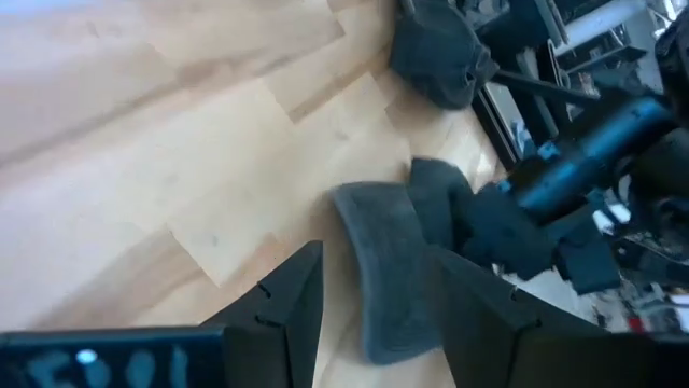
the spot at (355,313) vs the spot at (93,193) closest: the spot at (93,193)
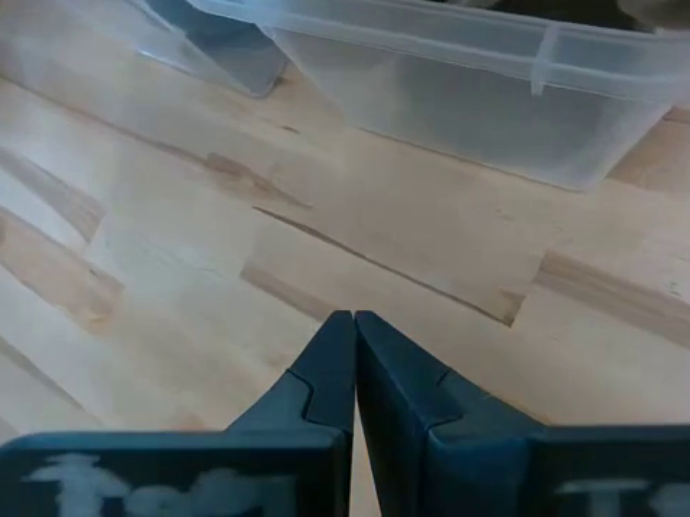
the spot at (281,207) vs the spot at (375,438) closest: the spot at (375,438)
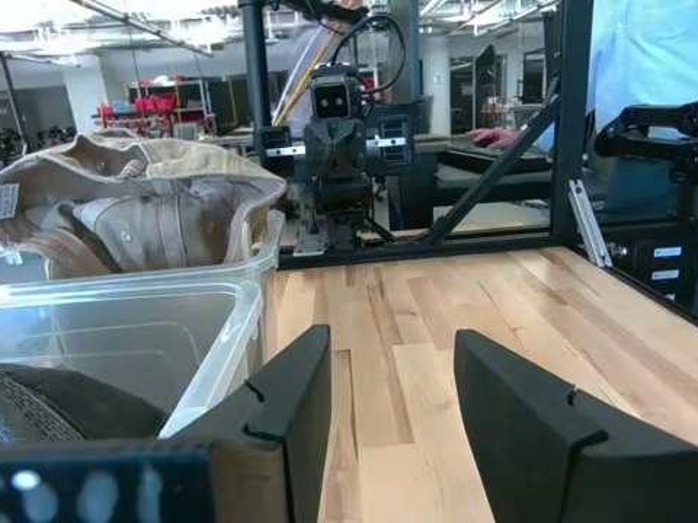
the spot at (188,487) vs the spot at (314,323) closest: the spot at (188,487)
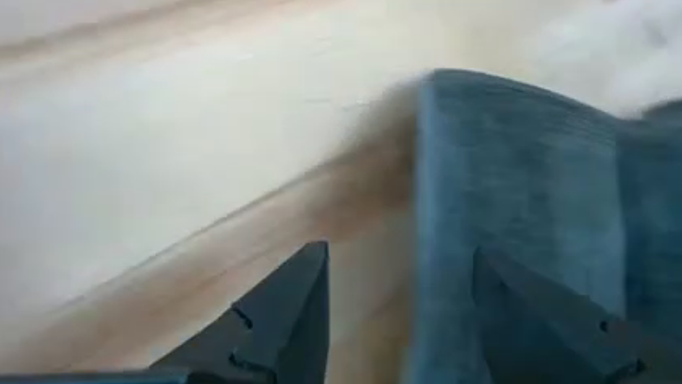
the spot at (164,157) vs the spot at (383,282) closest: the spot at (164,157)
